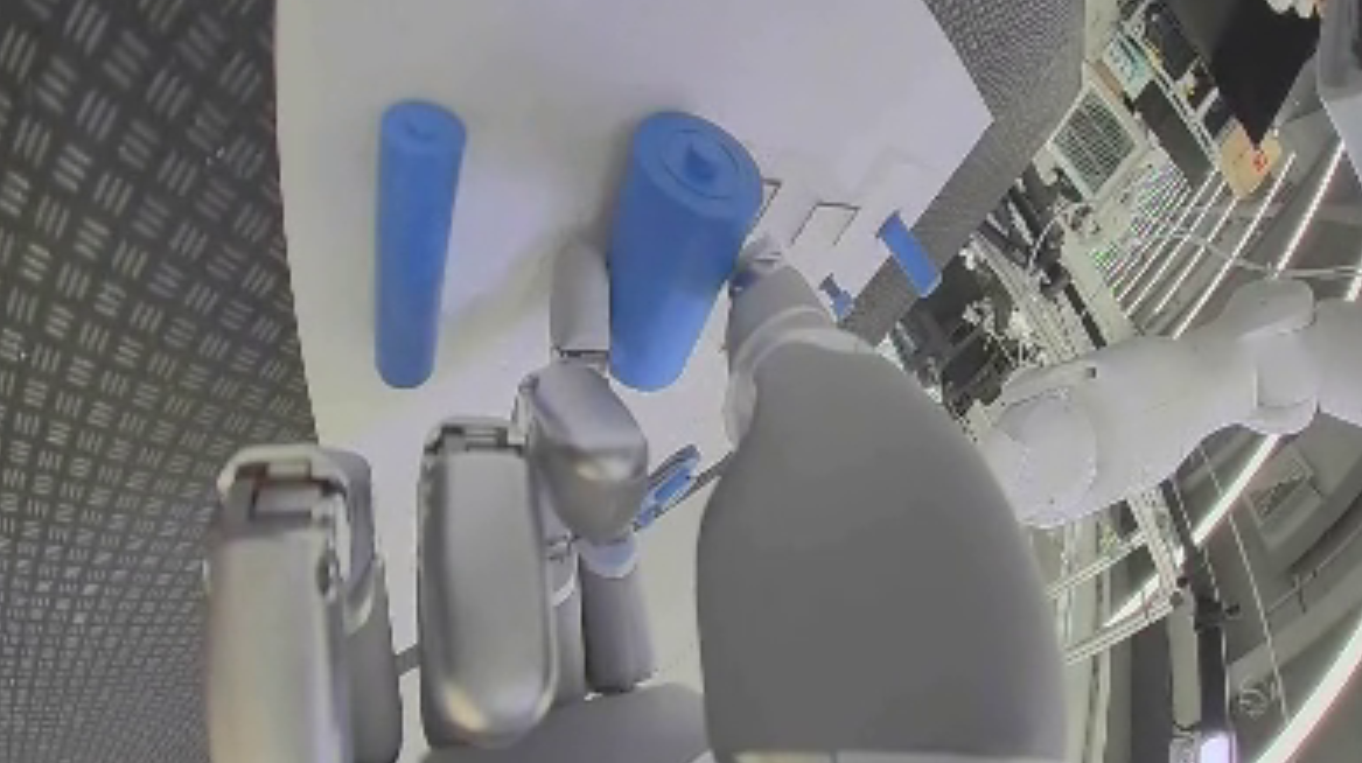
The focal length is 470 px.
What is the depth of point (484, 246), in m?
0.108
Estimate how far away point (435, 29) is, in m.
0.065
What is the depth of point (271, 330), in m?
0.085
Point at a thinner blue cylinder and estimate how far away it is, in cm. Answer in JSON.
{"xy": [414, 243], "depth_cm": 7.6}
